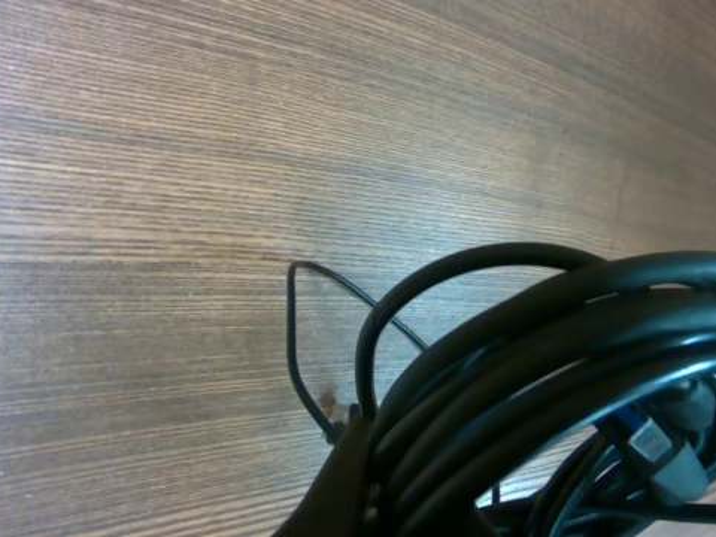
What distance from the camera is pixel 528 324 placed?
0.078m

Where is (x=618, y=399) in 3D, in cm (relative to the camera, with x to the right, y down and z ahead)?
(3.9, 1.9, 6.9)

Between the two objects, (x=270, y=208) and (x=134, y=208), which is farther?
(x=270, y=208)

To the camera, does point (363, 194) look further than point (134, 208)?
Yes

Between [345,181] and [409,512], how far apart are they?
0.725ft

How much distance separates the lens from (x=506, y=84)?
31.6 cm

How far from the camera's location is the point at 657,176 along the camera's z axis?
41.1 cm

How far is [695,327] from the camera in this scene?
0.071 meters

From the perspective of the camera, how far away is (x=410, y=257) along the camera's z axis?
29.6 centimetres

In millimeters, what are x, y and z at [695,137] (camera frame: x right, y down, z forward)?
(322, -125, 435)

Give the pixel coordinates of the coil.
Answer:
[588, 366]

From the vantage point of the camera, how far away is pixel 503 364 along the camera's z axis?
7.5 centimetres

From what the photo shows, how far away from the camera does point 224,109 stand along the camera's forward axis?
0.236m

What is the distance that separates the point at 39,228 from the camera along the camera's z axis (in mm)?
207

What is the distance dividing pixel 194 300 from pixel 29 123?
98 mm

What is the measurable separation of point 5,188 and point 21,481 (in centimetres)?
12.3

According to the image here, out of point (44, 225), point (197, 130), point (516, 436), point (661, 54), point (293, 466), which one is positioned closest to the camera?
point (516, 436)

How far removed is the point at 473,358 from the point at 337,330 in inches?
7.95

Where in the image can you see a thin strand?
(293,322)
